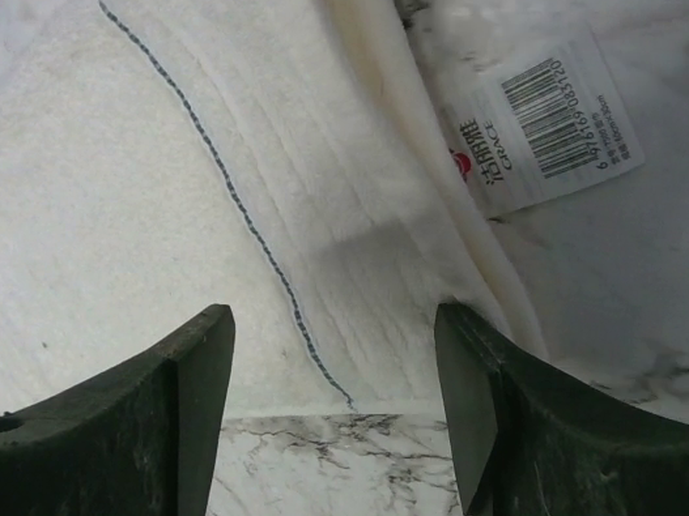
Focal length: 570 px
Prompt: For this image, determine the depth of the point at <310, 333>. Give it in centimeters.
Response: 17.9 cm

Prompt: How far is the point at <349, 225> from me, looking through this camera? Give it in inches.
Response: 5.8 in

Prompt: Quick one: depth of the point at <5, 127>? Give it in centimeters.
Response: 22.7 cm

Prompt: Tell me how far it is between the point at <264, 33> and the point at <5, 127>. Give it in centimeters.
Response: 14.7 cm

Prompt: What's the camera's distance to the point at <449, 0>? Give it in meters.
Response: 0.114 m

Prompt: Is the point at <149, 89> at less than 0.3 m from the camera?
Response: Yes

